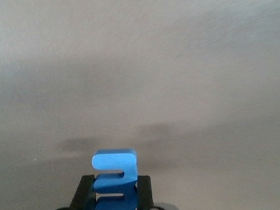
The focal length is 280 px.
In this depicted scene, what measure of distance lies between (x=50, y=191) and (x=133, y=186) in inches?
3.58

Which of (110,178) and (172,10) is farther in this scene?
(172,10)

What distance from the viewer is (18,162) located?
8.19 inches

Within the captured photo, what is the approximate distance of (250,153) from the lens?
0.688ft

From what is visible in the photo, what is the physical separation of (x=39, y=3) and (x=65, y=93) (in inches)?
2.50

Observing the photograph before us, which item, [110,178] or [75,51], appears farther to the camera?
[75,51]

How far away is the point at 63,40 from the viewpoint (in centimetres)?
18.8

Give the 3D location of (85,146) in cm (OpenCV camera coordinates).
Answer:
(-4.0, 3.0, 20.6)

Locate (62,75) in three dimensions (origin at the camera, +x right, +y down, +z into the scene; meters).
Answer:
(-0.055, -0.021, 0.193)

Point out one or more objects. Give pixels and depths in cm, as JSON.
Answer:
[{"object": "blue letter", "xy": [115, 180], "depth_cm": 15.3}]

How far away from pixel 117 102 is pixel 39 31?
0.240 ft

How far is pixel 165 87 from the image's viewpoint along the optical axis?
0.197m

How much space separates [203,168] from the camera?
0.695 feet

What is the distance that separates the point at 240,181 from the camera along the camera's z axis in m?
0.215

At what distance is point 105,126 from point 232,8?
4.78 inches

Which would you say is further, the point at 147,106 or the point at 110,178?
the point at 147,106

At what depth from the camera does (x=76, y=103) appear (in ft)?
0.650

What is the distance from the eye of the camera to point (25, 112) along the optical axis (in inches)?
7.84
